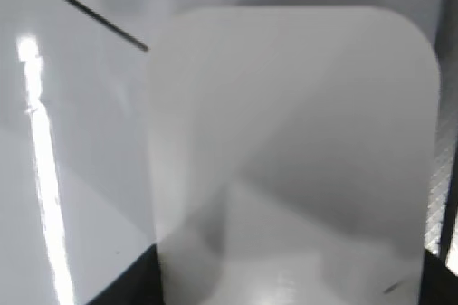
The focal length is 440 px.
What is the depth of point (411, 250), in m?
0.099
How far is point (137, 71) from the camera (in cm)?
12.2
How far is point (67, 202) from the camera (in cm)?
14.0
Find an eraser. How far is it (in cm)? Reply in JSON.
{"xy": [289, 158], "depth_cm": 9.5}
